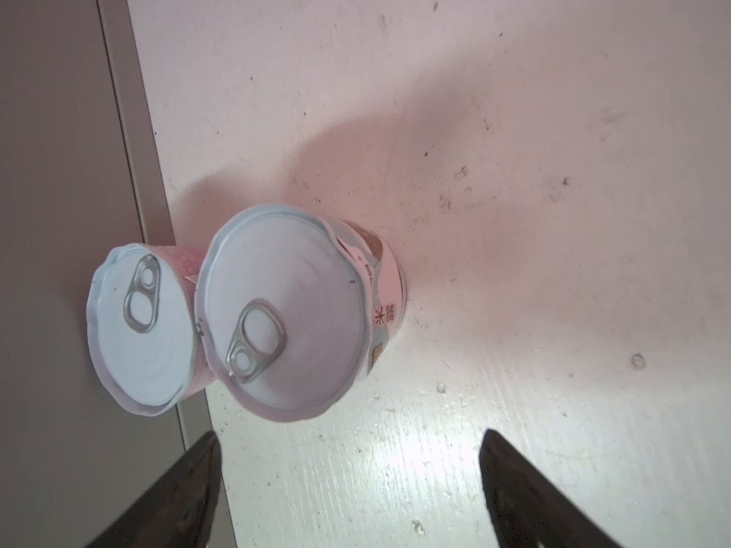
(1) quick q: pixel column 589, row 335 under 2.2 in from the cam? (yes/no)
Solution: no
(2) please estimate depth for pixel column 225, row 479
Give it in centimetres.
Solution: about 20.1 cm
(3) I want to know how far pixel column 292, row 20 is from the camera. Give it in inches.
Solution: about 6.8 in
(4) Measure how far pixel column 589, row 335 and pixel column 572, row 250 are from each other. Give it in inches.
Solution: about 1.3 in
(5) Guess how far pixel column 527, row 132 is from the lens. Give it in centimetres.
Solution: about 13.9 cm
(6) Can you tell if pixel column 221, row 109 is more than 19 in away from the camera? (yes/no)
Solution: no
